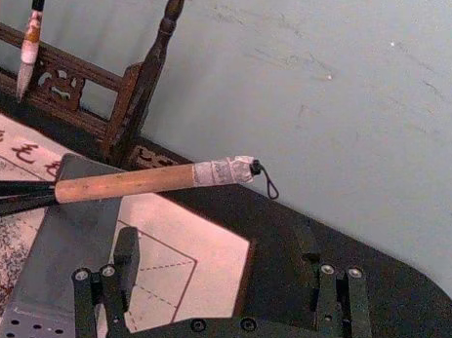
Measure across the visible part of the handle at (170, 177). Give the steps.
True size ≈ 11.2 cm
Edges: (55, 190), (250, 168)
Apparent size = sqrt((250 - 55)^2 + (190 - 168)^2) = 196 px
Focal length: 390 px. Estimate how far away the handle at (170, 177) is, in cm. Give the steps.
Depth = focal length * true size / apparent size = 390 * 11.2 / 196 = 22.3 cm
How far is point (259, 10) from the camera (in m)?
0.381
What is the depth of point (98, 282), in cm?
13.5
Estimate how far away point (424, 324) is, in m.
0.350
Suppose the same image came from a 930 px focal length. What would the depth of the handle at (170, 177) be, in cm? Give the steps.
Depth = focal length * true size / apparent size = 930 * 11.2 / 196 = 53.1 cm
